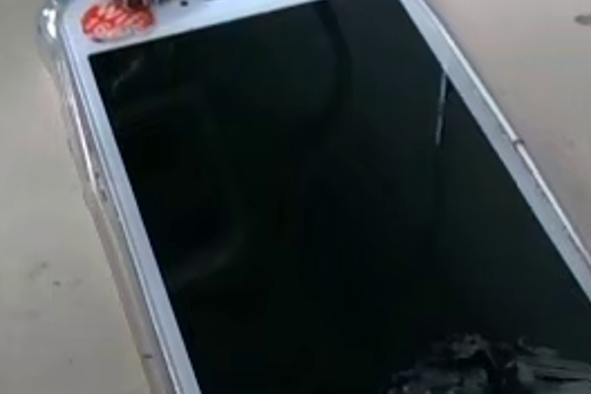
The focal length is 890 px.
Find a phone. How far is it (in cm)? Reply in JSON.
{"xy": [267, 236], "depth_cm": 12.4}
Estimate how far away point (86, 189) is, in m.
0.127
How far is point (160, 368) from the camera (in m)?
0.114
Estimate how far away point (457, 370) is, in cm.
9.1
